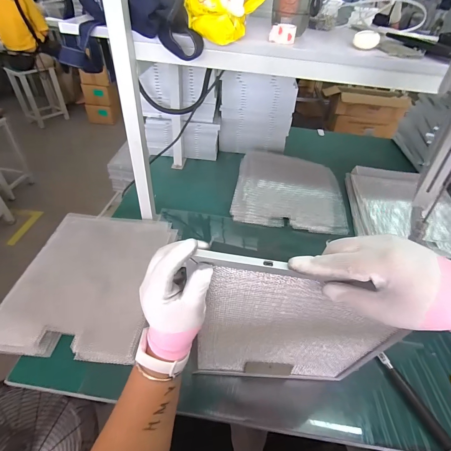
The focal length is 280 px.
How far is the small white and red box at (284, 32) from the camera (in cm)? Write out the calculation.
Opposite edges: (268, 34), (295, 34)
Actual size: about 4.7 cm
Size in the image = 295 - 268 = 27 px
Depth = focal length * actual size / size in the image = 280 * 4.7 / 27 = 48.7 cm
